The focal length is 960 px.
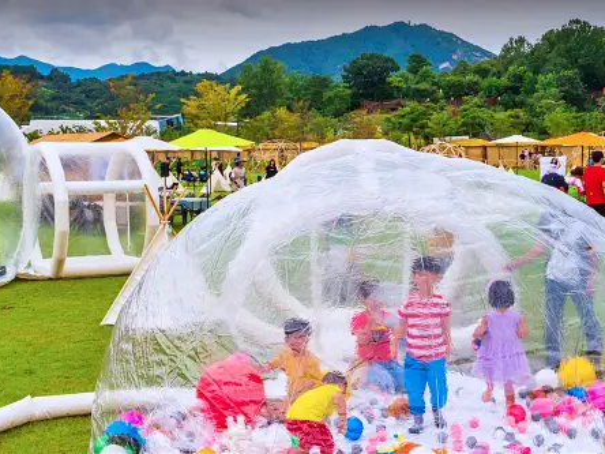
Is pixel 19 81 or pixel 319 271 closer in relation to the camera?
pixel 319 271

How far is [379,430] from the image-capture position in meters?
5.64

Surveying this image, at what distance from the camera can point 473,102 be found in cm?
7922

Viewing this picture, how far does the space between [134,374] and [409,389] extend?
1.68 meters

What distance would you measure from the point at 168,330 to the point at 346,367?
1.13 metres

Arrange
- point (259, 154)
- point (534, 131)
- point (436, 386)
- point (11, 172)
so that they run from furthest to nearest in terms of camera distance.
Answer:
point (534, 131), point (259, 154), point (11, 172), point (436, 386)

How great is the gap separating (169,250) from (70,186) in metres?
8.29

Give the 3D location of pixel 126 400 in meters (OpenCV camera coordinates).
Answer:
(-1.06, 1.04, 5.84)

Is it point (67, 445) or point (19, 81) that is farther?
point (19, 81)

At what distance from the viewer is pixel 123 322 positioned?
616 cm

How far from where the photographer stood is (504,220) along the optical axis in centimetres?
585

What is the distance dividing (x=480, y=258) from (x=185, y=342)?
72.4 inches

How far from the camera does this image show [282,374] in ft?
18.4

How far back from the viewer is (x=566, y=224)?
19.5 feet

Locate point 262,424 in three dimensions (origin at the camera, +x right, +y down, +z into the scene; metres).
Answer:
(-0.23, 1.12, 5.45)

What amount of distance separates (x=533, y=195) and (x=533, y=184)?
0.12m

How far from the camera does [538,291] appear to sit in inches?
223

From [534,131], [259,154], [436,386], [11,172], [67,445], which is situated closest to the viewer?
[436,386]

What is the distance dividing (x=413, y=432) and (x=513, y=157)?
181ft

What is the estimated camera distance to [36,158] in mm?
14811

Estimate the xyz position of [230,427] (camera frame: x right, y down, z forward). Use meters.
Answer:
(-0.41, 1.15, 5.54)

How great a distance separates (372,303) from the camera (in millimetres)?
5636
